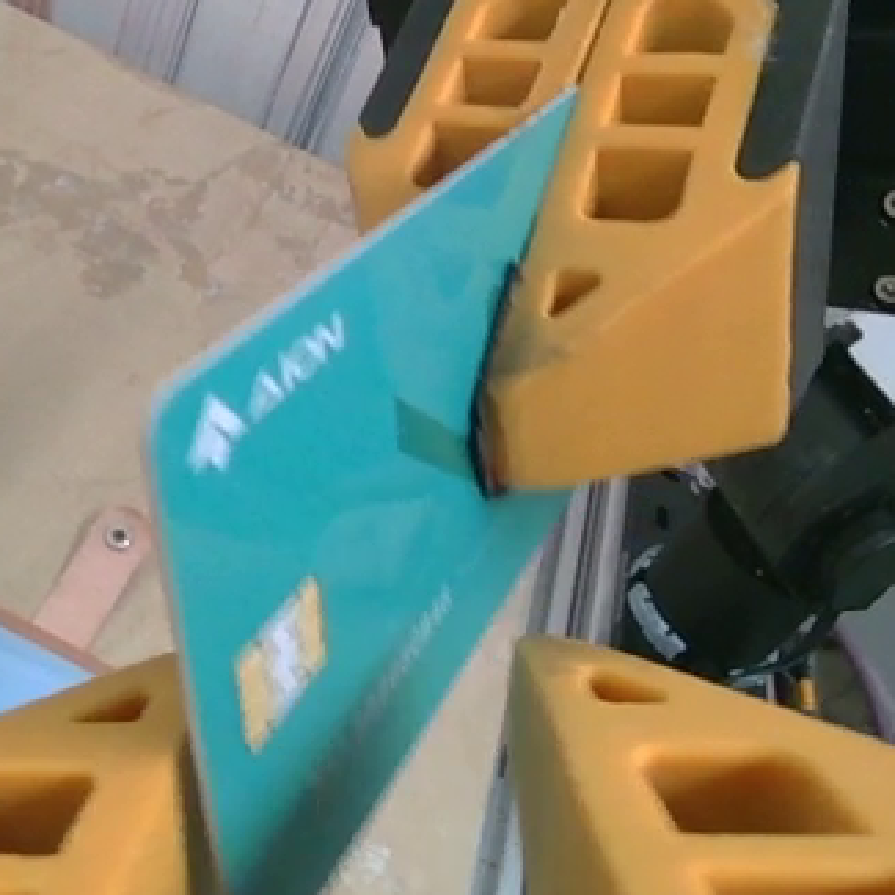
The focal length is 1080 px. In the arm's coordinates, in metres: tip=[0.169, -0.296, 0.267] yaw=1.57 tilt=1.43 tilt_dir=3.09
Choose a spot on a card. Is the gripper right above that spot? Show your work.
Card: pixel (334, 552)
Spot straight below the gripper: (359, 687)
Error right in the image ≈ -0.008 m
Error up in the image ≈ -0.001 m
Image right, in the arm's axes = (cos(yaw), sin(yaw)) = (cos(1.57), sin(1.57)) = (0.001, 1.000)
Image up, in the arm's axes = (-sin(yaw), cos(yaw)) = (-1.000, 0.001)
Move = error right · image right + error up · image up = -0.008 · (0.001, 1.000) + (-0.001) · (-1.000, 0.001) = (0.001, -0.008) m
Goal = tip + move = (0.169, -0.296) + (0.001, -0.008) = (0.170, -0.304) m
Distance to move = √(0.001² + (-0.008)²) = 0.008 m
Lined up (within 0.02 m)? 0.008 < 0.02, so yes
